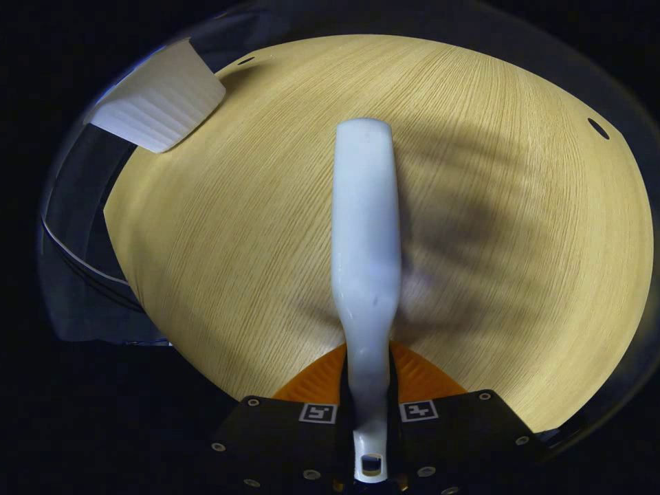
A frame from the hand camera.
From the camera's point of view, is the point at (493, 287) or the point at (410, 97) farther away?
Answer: the point at (410, 97)
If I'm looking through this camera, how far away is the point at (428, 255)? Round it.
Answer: 14 centimetres
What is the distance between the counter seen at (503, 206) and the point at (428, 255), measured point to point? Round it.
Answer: 8 centimetres
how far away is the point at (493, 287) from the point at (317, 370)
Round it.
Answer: 13 centimetres
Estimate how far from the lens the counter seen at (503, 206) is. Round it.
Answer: 12 centimetres
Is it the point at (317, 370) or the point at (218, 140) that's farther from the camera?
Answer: the point at (218, 140)
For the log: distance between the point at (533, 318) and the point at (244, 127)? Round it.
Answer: 35 centimetres
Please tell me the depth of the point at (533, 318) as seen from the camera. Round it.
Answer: 10 centimetres
